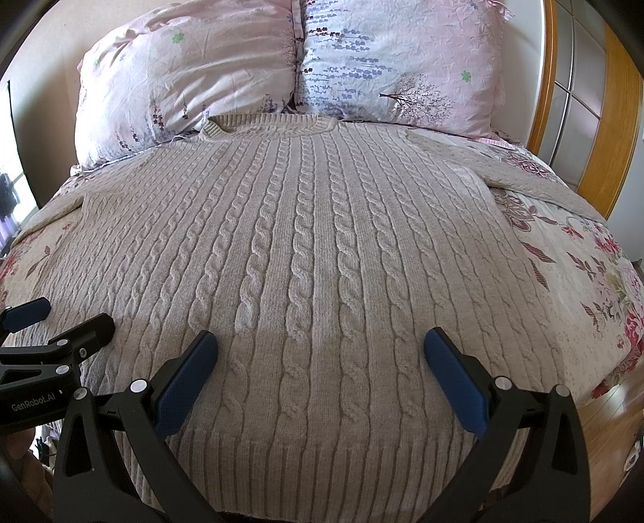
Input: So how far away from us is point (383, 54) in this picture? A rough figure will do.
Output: 297 millimeters.
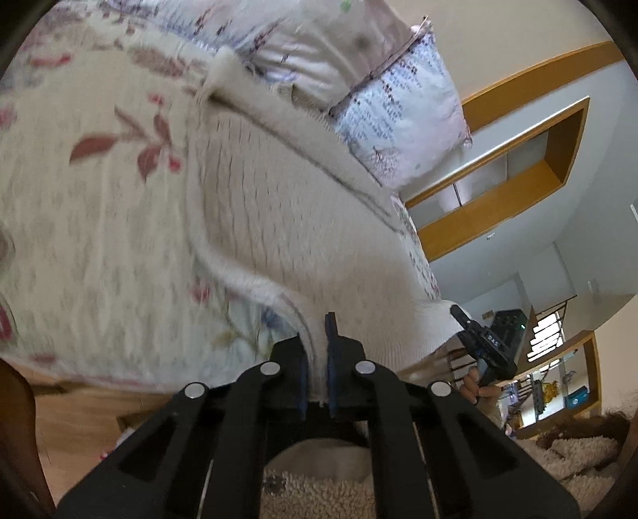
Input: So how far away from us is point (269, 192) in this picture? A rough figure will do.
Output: 195 millimeters.
